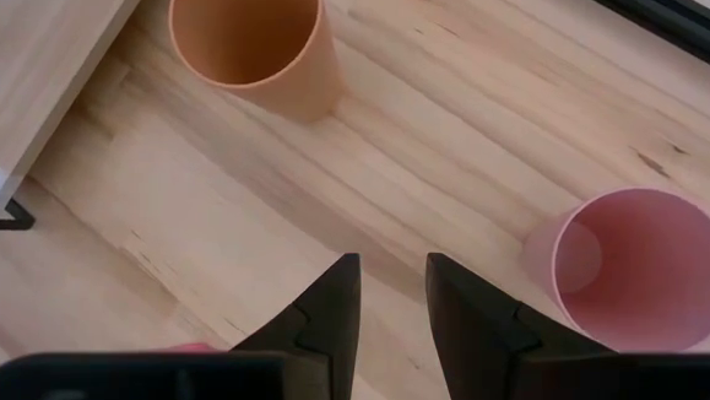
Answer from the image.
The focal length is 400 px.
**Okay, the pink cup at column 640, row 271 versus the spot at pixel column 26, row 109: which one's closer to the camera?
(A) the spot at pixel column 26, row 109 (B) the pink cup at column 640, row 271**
B

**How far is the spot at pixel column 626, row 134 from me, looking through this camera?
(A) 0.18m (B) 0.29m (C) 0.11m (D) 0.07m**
B

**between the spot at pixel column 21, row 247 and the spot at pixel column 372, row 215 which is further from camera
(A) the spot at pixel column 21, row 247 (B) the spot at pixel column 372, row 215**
A

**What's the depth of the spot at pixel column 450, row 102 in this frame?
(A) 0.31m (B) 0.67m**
A

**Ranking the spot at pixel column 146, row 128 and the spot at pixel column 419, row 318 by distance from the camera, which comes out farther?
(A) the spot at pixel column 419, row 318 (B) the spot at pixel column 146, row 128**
B

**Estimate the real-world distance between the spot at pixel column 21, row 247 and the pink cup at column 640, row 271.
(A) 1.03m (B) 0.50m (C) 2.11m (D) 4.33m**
B

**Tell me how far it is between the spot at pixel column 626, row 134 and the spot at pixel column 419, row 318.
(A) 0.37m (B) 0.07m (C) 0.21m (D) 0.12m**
C

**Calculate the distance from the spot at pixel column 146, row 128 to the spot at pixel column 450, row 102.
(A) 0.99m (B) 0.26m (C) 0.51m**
B

